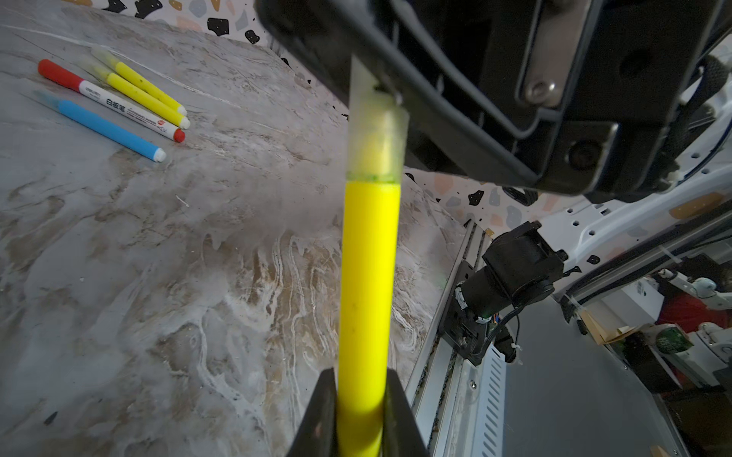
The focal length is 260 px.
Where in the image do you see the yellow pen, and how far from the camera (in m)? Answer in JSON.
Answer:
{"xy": [368, 296], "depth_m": 0.063}

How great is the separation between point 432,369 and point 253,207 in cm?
29.3

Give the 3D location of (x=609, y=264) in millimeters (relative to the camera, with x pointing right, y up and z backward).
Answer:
(554, -50, -577)

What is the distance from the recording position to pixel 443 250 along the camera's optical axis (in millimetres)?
511

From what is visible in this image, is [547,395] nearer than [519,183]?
No

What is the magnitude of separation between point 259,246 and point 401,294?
20.0cm

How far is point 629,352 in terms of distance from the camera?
64.6 cm

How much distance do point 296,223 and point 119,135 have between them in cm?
20.5

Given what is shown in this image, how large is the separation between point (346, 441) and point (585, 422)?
0.546 meters

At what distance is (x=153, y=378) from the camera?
0.600ft

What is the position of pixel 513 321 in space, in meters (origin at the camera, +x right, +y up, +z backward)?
(0.281, -0.142, -0.477)

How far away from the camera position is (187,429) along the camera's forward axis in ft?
0.579

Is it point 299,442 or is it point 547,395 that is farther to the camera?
point 547,395

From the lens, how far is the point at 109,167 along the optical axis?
26.3cm

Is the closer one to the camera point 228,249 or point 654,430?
point 228,249

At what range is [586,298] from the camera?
609 millimetres

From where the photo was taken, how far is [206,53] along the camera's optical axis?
508mm

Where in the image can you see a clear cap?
[376,147]

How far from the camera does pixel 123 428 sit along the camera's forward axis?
16.2cm
